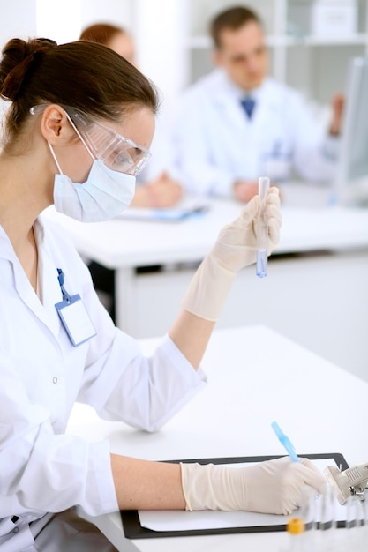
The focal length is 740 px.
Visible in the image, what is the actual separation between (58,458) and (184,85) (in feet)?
12.5

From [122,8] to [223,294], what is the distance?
142 inches

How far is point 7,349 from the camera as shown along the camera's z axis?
1.14m

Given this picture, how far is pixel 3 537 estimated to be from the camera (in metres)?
1.17

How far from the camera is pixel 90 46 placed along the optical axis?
119cm

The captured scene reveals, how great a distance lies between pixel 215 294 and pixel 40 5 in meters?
0.64

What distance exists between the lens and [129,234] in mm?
2564

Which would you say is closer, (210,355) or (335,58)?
(210,355)

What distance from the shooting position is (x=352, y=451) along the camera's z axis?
1.23m

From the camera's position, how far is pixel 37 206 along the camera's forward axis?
124 cm

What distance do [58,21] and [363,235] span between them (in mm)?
1518

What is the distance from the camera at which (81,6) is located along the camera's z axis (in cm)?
168

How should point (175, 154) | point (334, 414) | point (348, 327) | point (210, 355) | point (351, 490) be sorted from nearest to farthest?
point (351, 490)
point (334, 414)
point (210, 355)
point (348, 327)
point (175, 154)

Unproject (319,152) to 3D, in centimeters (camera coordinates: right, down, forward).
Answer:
(71, -64, 388)

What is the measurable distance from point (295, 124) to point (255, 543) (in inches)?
133

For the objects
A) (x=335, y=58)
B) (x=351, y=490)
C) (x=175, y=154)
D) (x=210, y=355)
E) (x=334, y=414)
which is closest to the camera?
(x=351, y=490)

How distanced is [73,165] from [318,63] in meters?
4.07

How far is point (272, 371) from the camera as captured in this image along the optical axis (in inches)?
61.7

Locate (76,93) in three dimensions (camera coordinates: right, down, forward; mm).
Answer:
(-168, -284, 1159)

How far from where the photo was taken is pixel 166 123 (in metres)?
4.14

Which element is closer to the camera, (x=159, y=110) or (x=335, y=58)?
(x=159, y=110)

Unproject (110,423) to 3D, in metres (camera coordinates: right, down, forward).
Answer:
(-0.14, 0.28, 1.41)

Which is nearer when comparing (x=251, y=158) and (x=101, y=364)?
(x=101, y=364)
